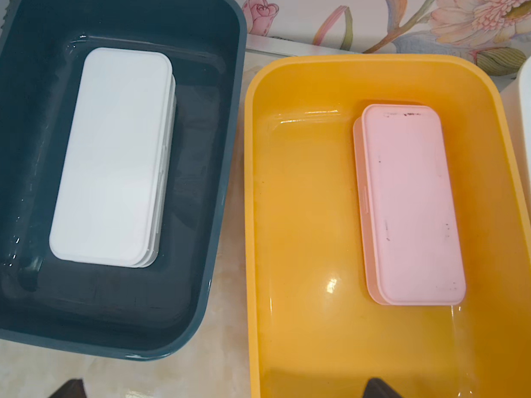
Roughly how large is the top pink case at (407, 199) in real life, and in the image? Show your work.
True size ≈ 19.9 cm
Endpoints: (398, 105), (418, 305)
Size in the image = √((418 - 398)² + (305 - 105)²) = 201 px
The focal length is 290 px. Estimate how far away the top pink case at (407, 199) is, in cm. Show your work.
Distance from the camera = focal length × true size / size in the image = 290 × 19.9 / 201 = 28.7 cm
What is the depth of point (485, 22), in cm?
32.1
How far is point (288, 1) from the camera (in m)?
0.344
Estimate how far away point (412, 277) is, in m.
0.281
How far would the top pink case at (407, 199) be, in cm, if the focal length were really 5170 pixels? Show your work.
Distance from the camera = focal length × true size / size in the image = 5170 × 19.9 / 201 = 511.9 cm
